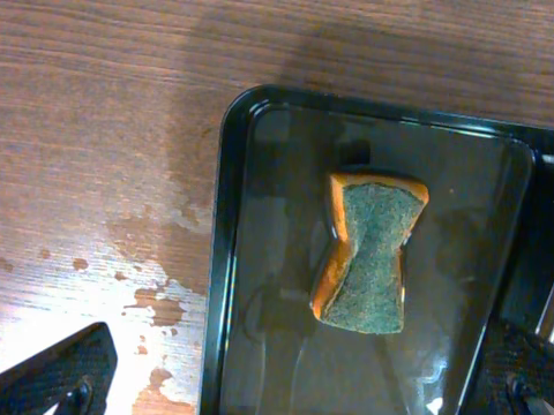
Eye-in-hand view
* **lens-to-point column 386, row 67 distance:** 211 millimetres.
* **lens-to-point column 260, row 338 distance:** 262 millimetres.
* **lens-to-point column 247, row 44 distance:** 216 millimetres.
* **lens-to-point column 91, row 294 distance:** 267 millimetres.
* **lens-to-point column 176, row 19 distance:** 216 millimetres.
